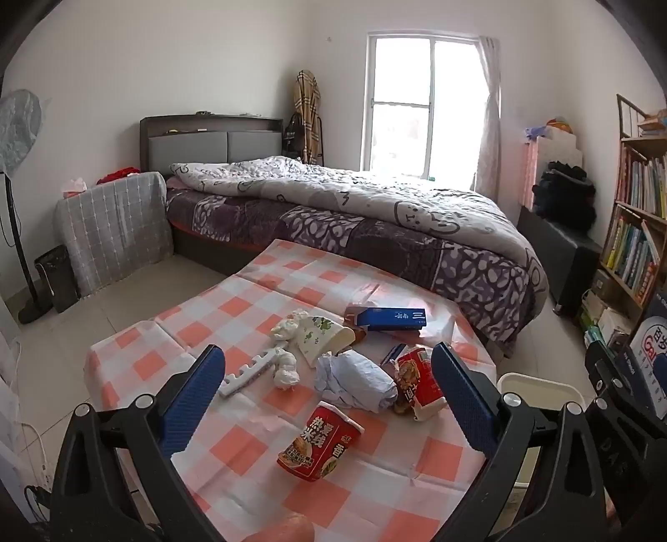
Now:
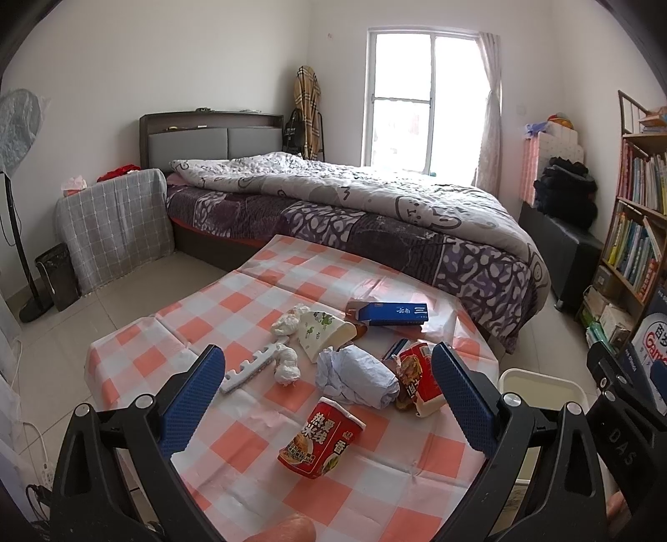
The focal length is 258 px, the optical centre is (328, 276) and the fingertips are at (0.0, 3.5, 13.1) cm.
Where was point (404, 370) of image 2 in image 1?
[402, 375]
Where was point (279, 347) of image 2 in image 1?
[278, 351]
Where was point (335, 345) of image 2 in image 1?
[334, 350]
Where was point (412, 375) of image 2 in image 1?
[410, 380]
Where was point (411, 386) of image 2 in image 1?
[409, 390]
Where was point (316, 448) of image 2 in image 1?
[315, 451]
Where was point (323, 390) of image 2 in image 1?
[322, 394]
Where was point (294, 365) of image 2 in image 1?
[293, 369]
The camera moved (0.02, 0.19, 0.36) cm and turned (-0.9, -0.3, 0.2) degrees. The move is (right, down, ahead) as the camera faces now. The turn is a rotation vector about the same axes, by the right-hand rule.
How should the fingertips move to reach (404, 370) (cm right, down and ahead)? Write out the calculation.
Same point in image 1: (402, 375)
Lens distortion: small
With the camera's turn undone = (402, 375) rotated by (0.9, 0.3, -0.2) degrees = (403, 370)
Shift in x = 403 - 404 = -1 px, too small to triangulate
Depth ~ 32.5 cm
Right of the camera ~ 10.4 cm
Down from the camera ~ 12.9 cm
From the fingertips = (right, down, depth) - fingertips = (10.4, 12.9, 32.5) - (0.0, 3.5, 13.1) = (10.4, 9.4, 19.4) cm
If I closed now, would that point be between the fingertips? no
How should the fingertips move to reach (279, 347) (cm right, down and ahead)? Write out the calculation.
Same point in image 1: (278, 351)
Lens distortion: small
With the camera's turn undone = (278, 351) rotated by (0.9, 0.3, -0.2) degrees = (280, 347)
Shift in x = 280 - 279 = 1 px, too small to triangulate
Depth ~ 36.1 cm
Right of the camera ~ -7.2 cm
Down from the camera ~ 10.4 cm
From the fingertips = (right, down, depth) - fingertips = (-7.2, 10.4, 36.1) - (0.0, 3.5, 13.1) = (-7.2, 6.9, 23.0) cm
If I closed now, would that point be between the fingertips? no
